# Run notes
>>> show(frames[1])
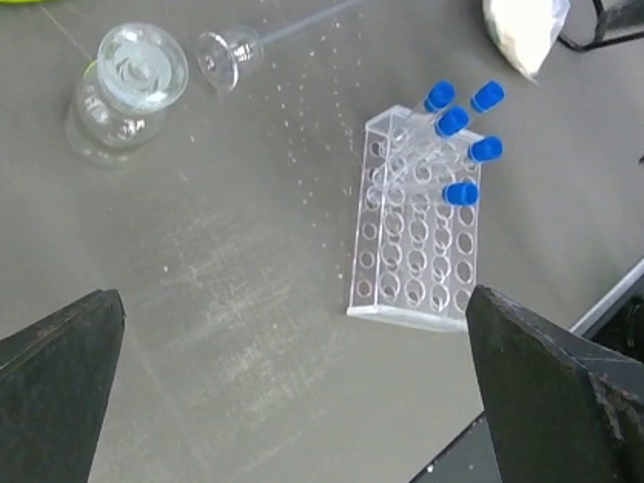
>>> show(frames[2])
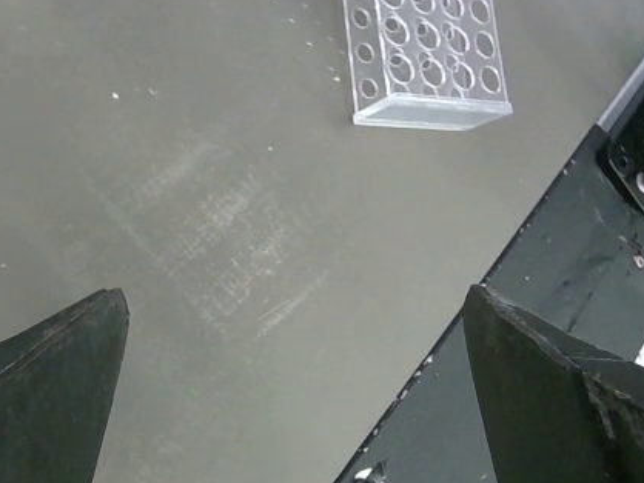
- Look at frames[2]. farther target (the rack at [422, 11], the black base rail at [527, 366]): rack
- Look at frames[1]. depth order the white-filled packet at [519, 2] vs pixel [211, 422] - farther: white-filled packet at [519, 2]
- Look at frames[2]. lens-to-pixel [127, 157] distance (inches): 9.7
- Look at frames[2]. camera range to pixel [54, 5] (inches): 9.4
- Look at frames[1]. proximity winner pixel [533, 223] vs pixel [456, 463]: pixel [456, 463]
